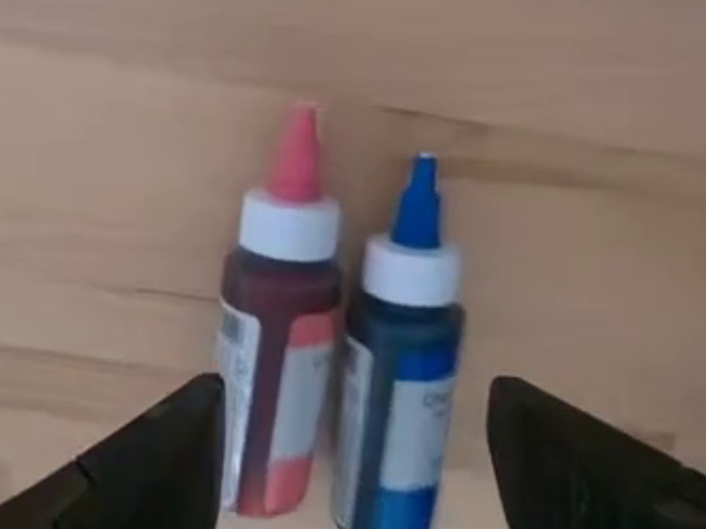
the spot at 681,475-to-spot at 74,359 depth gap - 141 mm.
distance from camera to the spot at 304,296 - 175 mm.
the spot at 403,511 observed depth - 200 mm.
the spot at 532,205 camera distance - 212 mm.
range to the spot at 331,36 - 191 mm.
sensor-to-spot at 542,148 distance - 207 mm.
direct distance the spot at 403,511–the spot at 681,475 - 142 mm.
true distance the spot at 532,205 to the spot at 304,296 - 81 mm.
